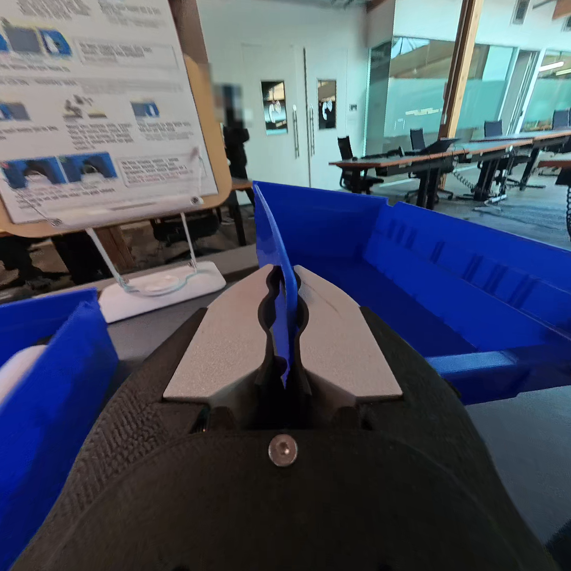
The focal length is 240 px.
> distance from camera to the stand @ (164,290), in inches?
17.9
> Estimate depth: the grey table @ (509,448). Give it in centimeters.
18.8
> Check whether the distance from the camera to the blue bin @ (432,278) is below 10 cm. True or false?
False.
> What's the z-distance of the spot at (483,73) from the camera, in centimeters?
464.8
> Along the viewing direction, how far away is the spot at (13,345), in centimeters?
27.0
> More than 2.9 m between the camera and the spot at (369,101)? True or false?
True.
